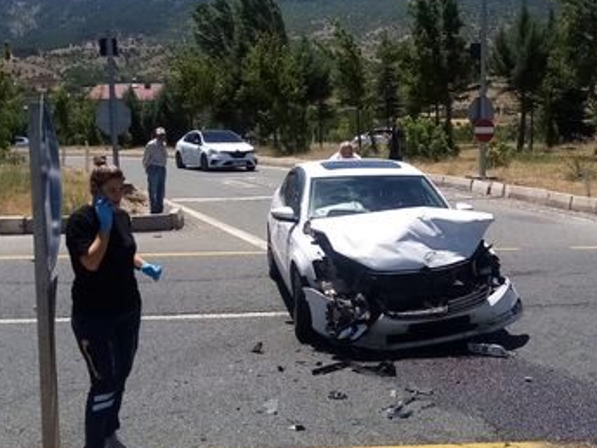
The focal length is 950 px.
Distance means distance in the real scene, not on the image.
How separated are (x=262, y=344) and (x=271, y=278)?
310 centimetres

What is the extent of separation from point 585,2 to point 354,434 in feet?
107

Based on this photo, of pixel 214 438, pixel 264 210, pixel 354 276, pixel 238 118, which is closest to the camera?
pixel 214 438

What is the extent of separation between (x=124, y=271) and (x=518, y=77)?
137 feet

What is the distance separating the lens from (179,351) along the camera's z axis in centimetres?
742

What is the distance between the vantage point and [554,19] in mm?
42865

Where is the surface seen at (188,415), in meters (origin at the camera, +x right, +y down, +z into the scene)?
(-0.67, 1.16, 5.84)

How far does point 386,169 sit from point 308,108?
131 ft

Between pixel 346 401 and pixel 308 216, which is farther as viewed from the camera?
pixel 308 216

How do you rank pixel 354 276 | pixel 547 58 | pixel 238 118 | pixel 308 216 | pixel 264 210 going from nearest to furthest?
pixel 354 276 → pixel 308 216 → pixel 264 210 → pixel 547 58 → pixel 238 118

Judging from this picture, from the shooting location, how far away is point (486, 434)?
5412mm

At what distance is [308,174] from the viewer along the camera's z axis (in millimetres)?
9164

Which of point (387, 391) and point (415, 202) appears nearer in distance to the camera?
point (387, 391)

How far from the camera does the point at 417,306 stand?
23.1 feet

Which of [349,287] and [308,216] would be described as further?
[308,216]

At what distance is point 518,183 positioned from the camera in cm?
2235

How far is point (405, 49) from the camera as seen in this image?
128 feet

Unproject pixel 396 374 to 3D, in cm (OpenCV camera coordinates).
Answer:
(68, 104, 661)

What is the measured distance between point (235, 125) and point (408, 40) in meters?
18.2

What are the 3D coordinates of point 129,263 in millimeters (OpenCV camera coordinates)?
(-865, 199, 4913)

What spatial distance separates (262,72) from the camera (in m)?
43.7

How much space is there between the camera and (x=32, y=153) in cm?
368

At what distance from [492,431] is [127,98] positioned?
6808cm
